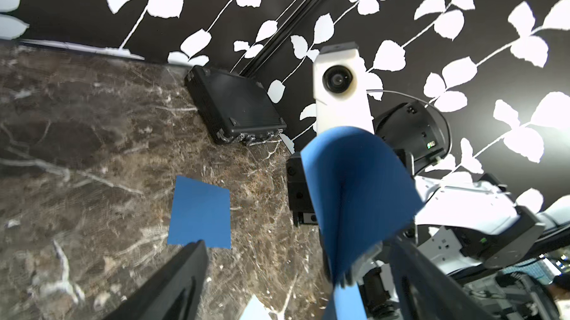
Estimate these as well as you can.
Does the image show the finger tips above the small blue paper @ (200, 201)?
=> no
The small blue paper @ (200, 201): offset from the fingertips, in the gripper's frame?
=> 18.9 centimetres left, 21.7 centimetres down, 24.9 centimetres forward
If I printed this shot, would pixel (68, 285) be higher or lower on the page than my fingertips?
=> lower
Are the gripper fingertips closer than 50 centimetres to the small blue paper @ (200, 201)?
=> yes
